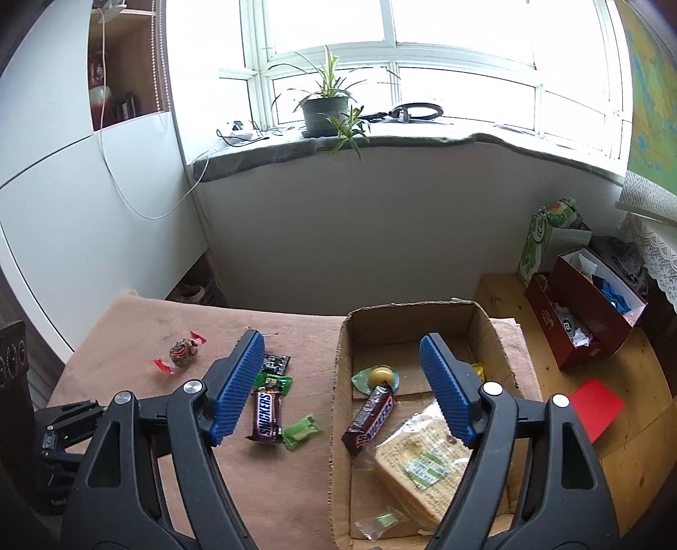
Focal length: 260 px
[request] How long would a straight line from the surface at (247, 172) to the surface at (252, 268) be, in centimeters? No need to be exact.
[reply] 35 centimeters
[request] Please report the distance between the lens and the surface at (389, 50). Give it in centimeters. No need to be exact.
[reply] 98 centimeters
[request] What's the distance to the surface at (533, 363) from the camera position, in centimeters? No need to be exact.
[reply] 49 centimeters
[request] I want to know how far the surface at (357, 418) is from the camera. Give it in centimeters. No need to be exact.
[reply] 22 centimeters
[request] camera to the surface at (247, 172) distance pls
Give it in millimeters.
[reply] 698 millimeters
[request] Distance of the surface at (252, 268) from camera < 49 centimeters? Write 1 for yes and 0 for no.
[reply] 0
